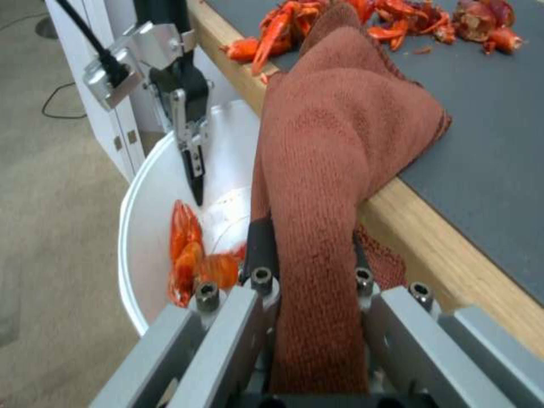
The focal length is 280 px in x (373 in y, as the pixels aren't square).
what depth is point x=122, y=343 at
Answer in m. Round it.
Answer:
Point x=122, y=343 sits about 0.91 m away.
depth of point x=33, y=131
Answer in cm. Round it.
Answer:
Approximately 151 cm.
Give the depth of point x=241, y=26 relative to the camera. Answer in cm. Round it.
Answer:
It's 27 cm away.
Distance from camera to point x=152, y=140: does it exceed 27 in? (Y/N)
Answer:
Y
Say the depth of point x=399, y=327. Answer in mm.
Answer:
It's roughly 71 mm from the lens.
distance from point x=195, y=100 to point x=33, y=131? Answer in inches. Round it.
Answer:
Close to 69 in.
